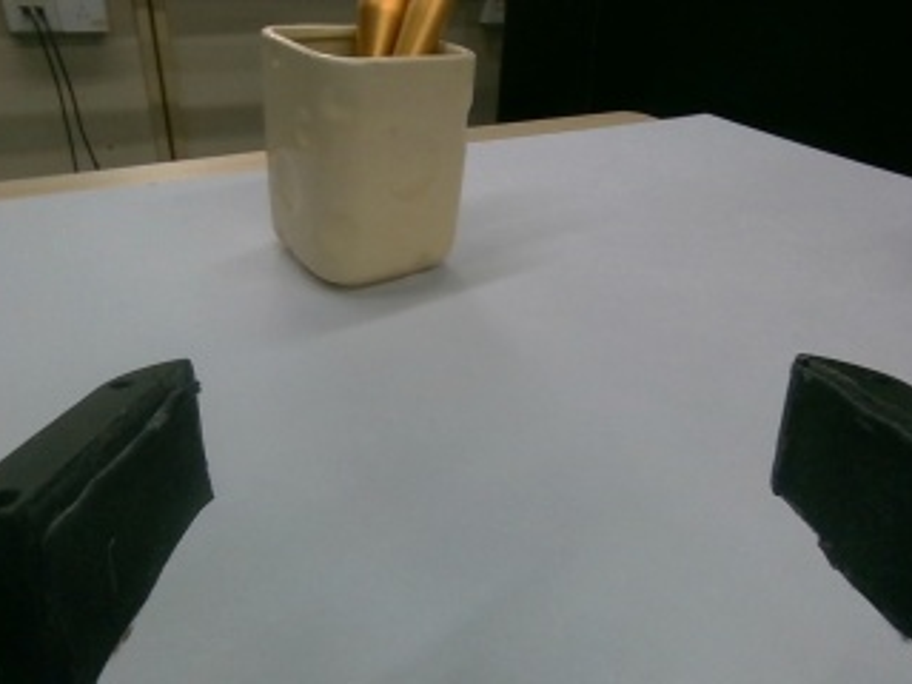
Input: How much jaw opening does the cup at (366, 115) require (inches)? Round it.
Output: Approximately 4 in.
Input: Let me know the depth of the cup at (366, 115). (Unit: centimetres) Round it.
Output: Approximately 26 cm.
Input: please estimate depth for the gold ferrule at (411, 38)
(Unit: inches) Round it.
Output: Approximately 12 in.
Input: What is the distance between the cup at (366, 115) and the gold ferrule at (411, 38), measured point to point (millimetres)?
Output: Approximately 65 mm.
